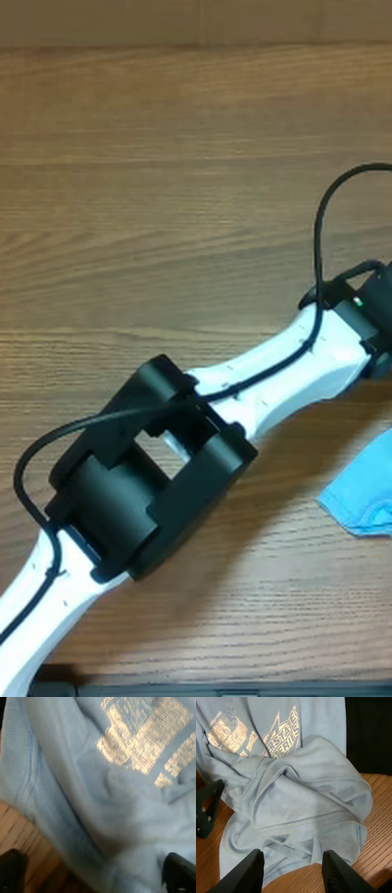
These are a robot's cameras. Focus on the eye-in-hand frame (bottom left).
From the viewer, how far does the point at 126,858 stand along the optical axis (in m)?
0.096

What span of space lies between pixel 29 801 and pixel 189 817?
0.305 ft

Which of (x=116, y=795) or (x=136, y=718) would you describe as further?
(x=136, y=718)

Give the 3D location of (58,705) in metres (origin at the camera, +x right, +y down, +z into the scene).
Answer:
(-0.021, -0.046, 0.095)

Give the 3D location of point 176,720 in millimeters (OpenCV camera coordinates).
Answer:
(56, -53, 131)

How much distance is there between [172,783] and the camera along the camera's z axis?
0.136m

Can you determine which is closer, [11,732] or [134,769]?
[11,732]

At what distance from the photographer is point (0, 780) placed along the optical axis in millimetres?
103

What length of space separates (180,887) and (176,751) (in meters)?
0.092

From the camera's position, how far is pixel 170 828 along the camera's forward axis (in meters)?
0.101

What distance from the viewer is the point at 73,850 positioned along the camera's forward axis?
0.105 metres

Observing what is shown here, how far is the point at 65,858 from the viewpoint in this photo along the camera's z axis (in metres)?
0.105

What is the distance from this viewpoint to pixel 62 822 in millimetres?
106

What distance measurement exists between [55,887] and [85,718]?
0.099 metres

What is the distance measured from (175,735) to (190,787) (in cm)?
3.9

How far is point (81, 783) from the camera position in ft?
0.312

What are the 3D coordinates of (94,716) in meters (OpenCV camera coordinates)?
(-0.002, -0.045, 0.106)

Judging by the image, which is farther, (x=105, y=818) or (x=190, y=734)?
(x=190, y=734)

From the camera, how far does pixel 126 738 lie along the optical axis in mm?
126

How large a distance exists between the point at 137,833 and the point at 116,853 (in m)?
0.016
